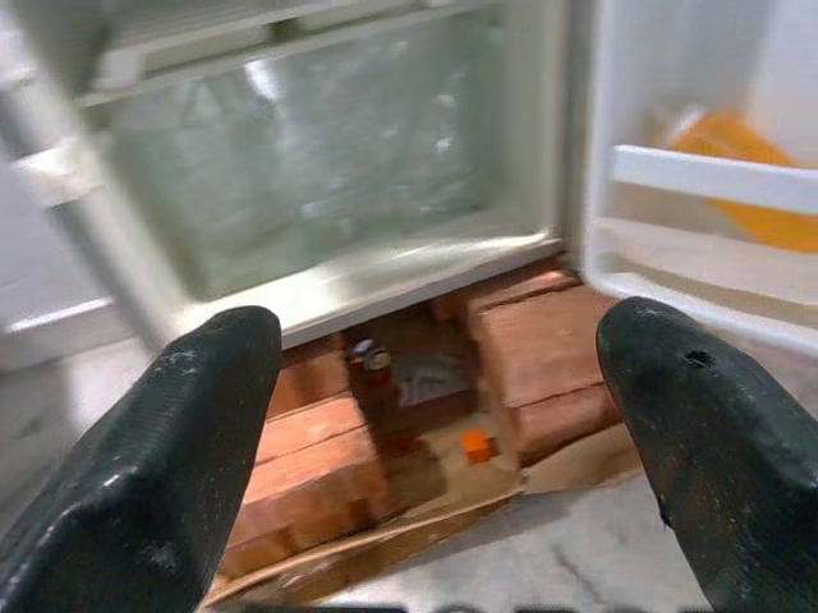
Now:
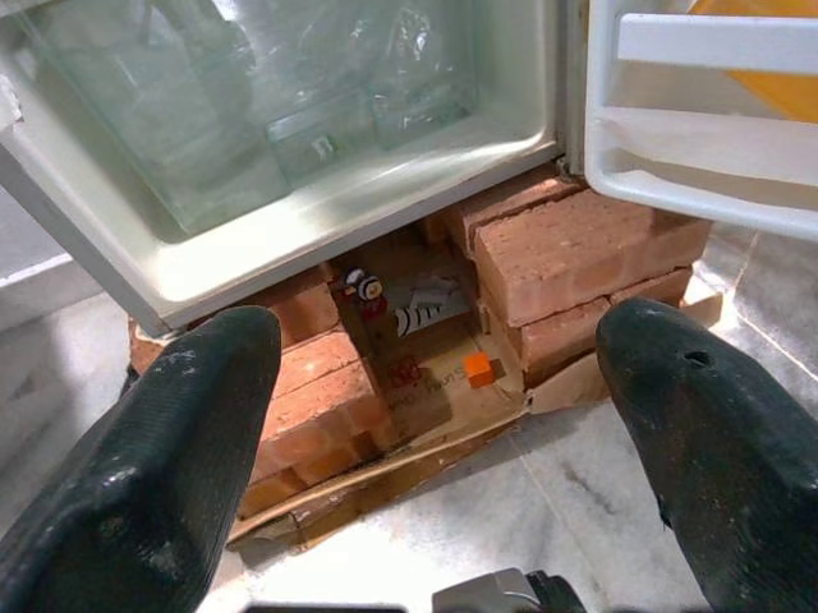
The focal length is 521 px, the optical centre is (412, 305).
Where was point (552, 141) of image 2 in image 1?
[556, 238]
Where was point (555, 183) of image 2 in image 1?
[556, 275]
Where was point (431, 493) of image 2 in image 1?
[421, 567]
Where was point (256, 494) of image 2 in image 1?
[247, 553]
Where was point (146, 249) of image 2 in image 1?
[179, 304]
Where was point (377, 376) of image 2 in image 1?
[378, 444]
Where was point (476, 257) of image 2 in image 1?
[479, 338]
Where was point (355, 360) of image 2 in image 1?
[360, 426]
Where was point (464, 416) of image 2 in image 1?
[459, 491]
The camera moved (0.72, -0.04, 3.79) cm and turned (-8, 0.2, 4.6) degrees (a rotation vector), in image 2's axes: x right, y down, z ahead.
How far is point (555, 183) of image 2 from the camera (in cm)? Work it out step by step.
Same point in image 1: (556, 275)
Lens distortion: small
With the camera's turn undone = (556, 275) rotated by (8, -0.2, -4.6) degrees = (551, 189)
Shift in y = 189 - 183 = 6 px, too small to triangulate
Estimated depth ≈ 55.1 cm
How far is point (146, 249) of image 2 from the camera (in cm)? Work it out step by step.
Same point in image 1: (179, 304)
Lens distortion: small
With the camera's turn undone = (179, 304) rotated by (8, -0.2, -4.6) degrees = (173, 250)
Shift in x = 173 - 146 = 27 px
Pixels from centre = 173 - 412 = -239 px
Depth = (focal length × move right - pixels from centre × move ahead) / shift = (521 × 0.72 - (-239) × 3.79) / 27 = (375.12 - (-905.81)) / 27 = 1280.93 / 27 = 47.4 cm
